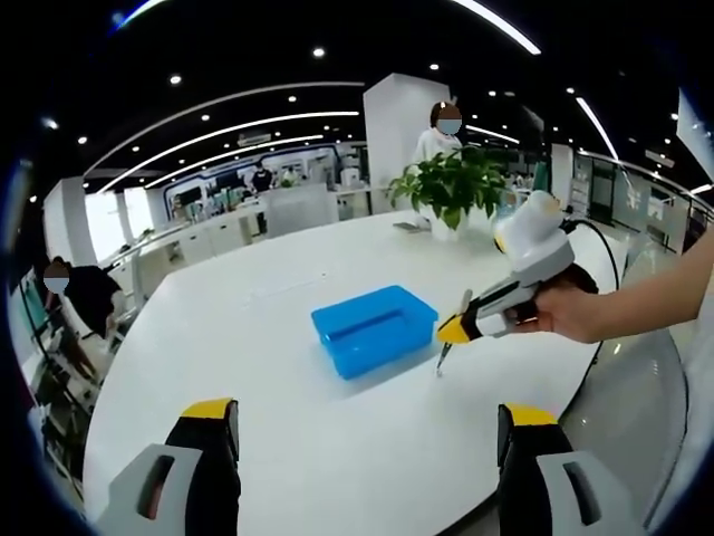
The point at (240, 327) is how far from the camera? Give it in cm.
44
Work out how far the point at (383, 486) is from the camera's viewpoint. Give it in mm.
180
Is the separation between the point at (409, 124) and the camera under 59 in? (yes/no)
No
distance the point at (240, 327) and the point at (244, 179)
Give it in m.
5.18
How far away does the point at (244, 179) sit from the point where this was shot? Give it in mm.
4244
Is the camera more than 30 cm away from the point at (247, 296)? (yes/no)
Yes
